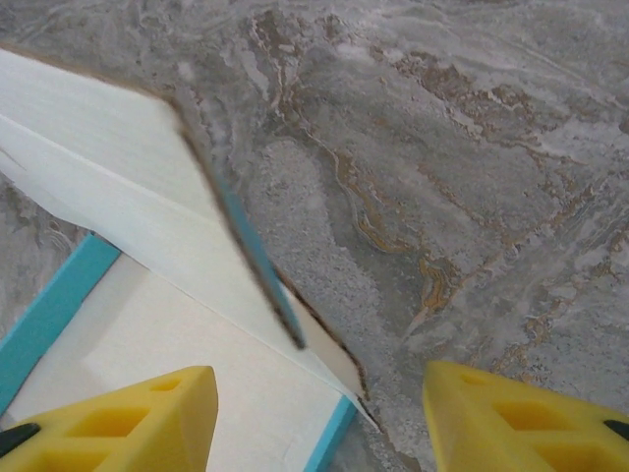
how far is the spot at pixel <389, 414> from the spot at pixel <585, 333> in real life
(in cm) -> Approx. 10.0 cm.
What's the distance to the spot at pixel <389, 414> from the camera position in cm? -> Approx. 18.5 cm.
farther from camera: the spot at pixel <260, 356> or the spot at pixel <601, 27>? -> The spot at pixel <601, 27>.
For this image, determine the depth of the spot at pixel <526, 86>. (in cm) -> Approx. 24.7 cm.
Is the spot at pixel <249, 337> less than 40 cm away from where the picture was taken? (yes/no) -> Yes.
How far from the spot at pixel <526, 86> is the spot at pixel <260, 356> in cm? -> Approx. 23.7 cm.
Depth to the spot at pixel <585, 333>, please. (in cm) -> Approx. 17.9 cm.
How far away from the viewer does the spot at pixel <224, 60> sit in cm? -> Approx. 34.1 cm.
